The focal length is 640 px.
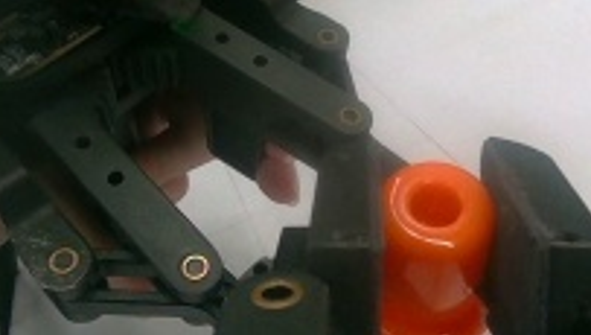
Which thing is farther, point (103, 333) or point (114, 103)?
point (103, 333)

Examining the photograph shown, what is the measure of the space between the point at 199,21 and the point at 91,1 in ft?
0.071

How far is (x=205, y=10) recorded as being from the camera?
0.469 feet

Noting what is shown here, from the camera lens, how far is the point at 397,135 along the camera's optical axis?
308mm

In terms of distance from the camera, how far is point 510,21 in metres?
0.371

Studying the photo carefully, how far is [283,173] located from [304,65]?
0.031 meters

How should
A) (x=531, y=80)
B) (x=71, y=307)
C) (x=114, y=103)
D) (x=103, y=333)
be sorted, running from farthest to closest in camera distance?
(x=531, y=80)
(x=103, y=333)
(x=114, y=103)
(x=71, y=307)

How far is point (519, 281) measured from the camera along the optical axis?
0.254ft

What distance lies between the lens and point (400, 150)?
298mm

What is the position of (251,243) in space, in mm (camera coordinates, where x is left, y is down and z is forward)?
(18, 32, 276)

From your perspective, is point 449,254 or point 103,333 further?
point 103,333

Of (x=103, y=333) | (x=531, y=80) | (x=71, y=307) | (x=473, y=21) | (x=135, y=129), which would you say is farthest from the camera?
(x=473, y=21)

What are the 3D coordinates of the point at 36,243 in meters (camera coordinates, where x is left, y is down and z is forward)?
(0.044, 0.013, 0.115)

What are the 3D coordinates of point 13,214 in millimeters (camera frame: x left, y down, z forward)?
(48, 8, 116)

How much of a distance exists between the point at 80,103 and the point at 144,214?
28 mm

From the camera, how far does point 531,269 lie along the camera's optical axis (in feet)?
0.242

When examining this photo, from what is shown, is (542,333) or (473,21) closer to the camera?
(542,333)

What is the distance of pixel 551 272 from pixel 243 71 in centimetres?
8.4

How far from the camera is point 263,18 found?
0.147 meters

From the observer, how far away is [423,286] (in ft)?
0.296

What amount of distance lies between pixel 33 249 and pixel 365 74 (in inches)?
10.94

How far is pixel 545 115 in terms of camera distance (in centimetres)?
28.4

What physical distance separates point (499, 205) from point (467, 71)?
0.266 m
